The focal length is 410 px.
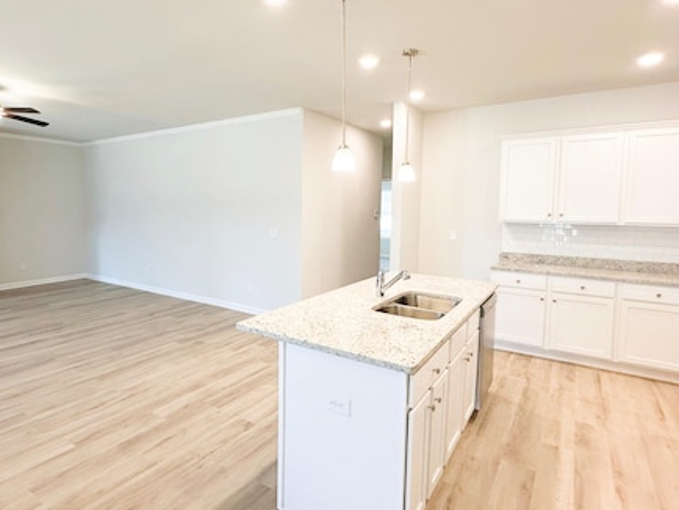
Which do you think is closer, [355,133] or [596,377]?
[596,377]

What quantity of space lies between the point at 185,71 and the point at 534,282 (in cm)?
386

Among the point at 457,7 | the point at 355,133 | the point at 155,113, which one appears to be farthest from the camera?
the point at 355,133

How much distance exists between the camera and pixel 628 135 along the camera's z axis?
4.05m

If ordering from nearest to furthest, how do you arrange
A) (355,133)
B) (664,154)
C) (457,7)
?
(457,7) < (664,154) < (355,133)

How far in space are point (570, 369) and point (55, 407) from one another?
14.6 feet

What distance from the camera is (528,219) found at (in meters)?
4.53

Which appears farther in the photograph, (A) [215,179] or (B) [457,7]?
(A) [215,179]

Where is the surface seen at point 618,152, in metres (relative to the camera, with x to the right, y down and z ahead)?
(2.54, -0.98, 4.10)

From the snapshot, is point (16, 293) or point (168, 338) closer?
point (168, 338)

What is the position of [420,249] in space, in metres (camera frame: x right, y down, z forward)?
(0.98, -0.09, 5.45)

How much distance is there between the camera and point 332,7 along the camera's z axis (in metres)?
2.36

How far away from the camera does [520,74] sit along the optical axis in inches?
147

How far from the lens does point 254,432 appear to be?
2.80m

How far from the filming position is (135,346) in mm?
4201

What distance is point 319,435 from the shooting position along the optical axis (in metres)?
1.96

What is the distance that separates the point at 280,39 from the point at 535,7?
1.60m

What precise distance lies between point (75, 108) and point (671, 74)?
20.5 ft

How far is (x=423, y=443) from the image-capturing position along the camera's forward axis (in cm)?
198

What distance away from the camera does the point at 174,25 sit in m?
2.51

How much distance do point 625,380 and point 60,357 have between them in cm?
527

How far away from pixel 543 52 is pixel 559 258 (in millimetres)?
2279

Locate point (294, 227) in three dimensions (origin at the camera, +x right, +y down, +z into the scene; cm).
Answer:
(-62, -36, 511)
